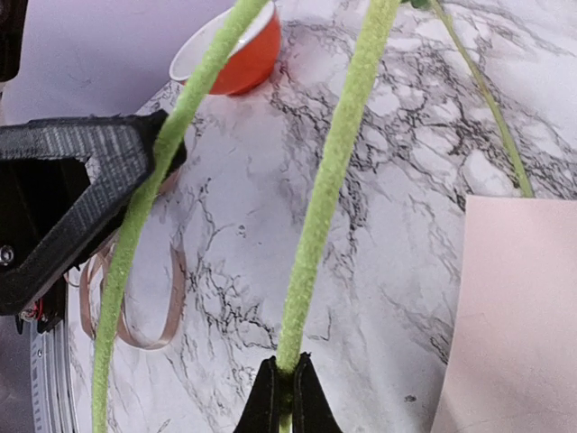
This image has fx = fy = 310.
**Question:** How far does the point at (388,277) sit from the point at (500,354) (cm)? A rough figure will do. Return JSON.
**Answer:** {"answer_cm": 7}

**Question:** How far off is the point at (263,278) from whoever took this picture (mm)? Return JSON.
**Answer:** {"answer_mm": 180}

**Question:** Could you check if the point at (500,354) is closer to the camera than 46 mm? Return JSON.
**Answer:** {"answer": false}

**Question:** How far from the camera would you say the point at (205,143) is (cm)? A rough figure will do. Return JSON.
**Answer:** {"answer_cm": 27}

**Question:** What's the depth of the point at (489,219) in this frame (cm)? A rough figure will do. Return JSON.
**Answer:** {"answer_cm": 13}

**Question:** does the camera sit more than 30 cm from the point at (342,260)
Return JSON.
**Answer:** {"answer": false}

